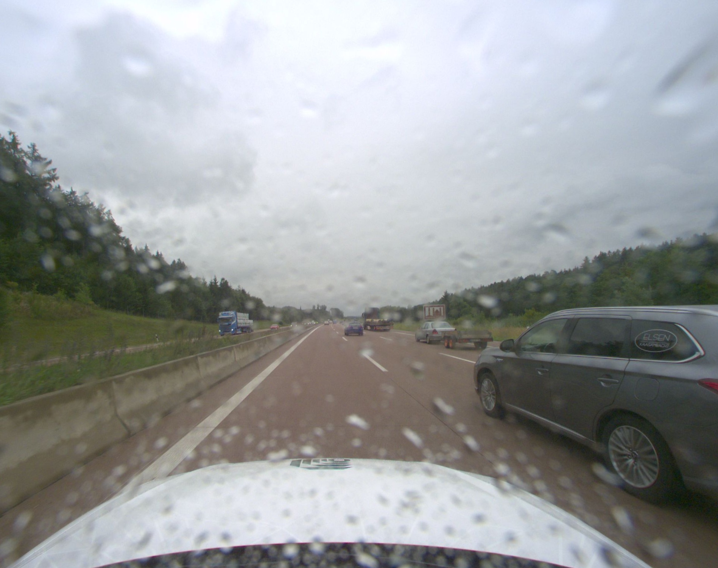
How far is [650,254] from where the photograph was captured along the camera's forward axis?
133 ft

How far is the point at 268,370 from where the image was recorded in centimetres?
1124

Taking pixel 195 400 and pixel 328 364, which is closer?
pixel 195 400

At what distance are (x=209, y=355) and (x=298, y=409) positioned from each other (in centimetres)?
393

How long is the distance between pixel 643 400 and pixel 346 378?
7083 millimetres

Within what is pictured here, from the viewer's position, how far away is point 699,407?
112 inches

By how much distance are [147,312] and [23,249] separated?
28659 mm

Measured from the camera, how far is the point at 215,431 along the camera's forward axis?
4.74 meters

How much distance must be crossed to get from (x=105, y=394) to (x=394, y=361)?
35.1 feet

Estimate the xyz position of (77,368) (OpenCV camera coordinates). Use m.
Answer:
(-4.24, 1.24, 4.95)

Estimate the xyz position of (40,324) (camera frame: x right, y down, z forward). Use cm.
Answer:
(-3432, 411, 3530)

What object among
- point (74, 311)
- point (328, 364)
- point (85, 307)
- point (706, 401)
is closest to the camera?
point (706, 401)

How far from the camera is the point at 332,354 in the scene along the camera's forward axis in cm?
1679

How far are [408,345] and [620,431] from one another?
19.6 metres

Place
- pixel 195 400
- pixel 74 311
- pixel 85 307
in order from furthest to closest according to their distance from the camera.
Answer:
pixel 85 307 > pixel 74 311 > pixel 195 400

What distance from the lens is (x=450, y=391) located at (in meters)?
7.95

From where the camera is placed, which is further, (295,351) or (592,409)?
(295,351)

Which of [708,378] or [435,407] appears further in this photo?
[435,407]

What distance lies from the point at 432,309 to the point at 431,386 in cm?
4455

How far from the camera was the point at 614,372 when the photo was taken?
361 cm

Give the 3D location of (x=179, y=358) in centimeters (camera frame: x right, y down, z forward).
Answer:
(-388, 158, 738)

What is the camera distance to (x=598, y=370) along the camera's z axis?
3783 millimetres

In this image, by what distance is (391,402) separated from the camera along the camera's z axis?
6.72 m
